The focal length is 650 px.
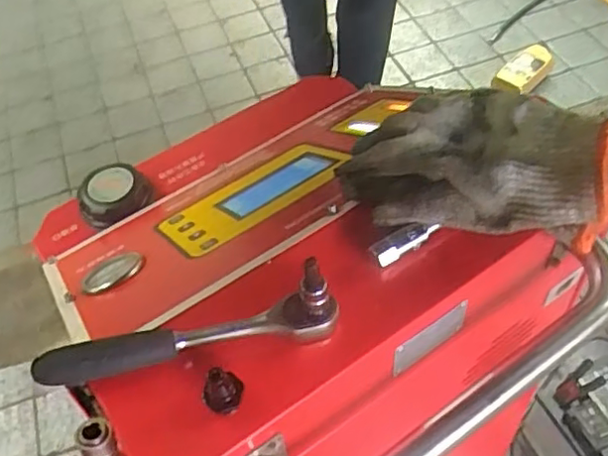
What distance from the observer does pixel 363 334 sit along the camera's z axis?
16.36 inches

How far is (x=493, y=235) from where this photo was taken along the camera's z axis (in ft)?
1.426

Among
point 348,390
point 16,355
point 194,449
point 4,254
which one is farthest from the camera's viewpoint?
point 4,254

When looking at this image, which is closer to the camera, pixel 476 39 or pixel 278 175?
pixel 278 175

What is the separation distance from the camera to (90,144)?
1.939 m

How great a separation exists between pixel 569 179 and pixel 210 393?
255mm

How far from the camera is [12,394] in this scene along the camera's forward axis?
4.764ft

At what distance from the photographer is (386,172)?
1.573ft

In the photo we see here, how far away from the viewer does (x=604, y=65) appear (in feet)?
6.175

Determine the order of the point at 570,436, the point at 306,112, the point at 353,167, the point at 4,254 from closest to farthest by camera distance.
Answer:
the point at 353,167 < the point at 306,112 < the point at 570,436 < the point at 4,254

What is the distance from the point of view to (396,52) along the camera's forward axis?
1.981 m

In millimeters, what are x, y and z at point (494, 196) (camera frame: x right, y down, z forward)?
(127, -21, 431)

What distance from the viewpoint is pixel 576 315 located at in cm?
44.6

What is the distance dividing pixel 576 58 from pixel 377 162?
5.452 feet

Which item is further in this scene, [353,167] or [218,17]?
[218,17]

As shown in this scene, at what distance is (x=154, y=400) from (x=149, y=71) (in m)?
1.819

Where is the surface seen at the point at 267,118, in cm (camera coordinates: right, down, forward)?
(-4.2, -12.4, 73.1)

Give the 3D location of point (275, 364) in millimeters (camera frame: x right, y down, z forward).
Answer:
(-18, 86, 407)

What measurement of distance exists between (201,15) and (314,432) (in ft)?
6.512

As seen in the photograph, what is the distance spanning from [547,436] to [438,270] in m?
0.962

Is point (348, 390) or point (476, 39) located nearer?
point (348, 390)

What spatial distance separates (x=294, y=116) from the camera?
722mm

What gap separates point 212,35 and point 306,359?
1.876m
